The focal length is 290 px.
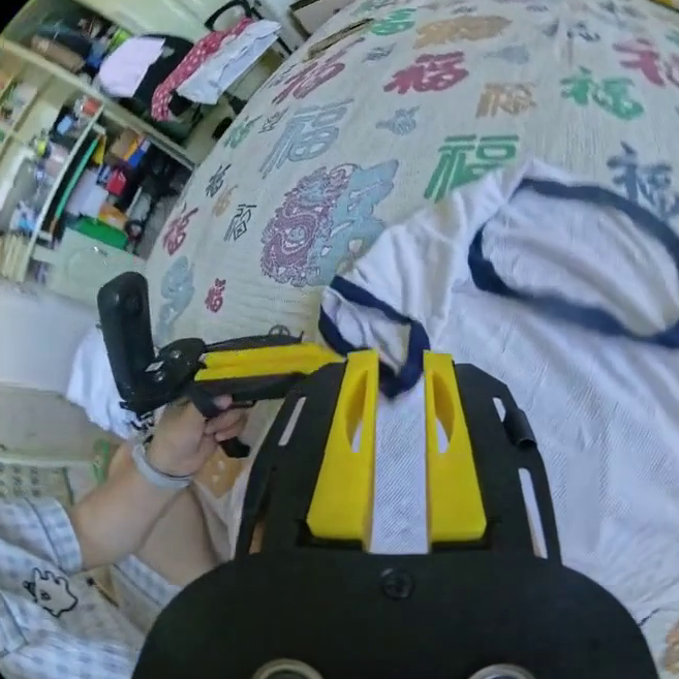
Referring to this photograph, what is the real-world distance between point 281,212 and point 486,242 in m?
0.28

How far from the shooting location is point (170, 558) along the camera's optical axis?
29.8cm

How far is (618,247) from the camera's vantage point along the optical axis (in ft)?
0.52

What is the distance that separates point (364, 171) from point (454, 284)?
7.74 inches

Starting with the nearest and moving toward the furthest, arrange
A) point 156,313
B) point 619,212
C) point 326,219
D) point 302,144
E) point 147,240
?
point 619,212 → point 326,219 → point 302,144 → point 156,313 → point 147,240

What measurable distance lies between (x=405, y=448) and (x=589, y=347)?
168 mm

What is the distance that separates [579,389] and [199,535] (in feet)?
1.69

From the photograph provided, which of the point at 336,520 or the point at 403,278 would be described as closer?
the point at 336,520

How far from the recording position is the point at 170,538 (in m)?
0.32

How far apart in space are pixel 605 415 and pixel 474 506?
183 mm

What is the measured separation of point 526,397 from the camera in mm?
182

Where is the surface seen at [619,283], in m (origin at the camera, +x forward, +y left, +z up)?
(0.154, -0.213, 0.049)

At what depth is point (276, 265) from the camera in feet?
1.18

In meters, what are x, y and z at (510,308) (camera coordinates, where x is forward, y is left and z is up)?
(0.201, -0.132, 0.026)

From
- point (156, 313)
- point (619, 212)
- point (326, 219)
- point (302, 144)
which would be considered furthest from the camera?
point (156, 313)

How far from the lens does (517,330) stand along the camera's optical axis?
195 millimetres

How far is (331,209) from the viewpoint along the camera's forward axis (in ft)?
1.09

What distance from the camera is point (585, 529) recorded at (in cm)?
13.3

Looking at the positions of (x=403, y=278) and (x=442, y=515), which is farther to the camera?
(x=403, y=278)

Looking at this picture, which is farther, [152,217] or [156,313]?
[152,217]

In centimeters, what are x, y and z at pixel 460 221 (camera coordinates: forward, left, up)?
(22.5, -10.0, 10.4)

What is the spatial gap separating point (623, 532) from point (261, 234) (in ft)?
1.68

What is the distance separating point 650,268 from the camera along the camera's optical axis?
0.14 metres
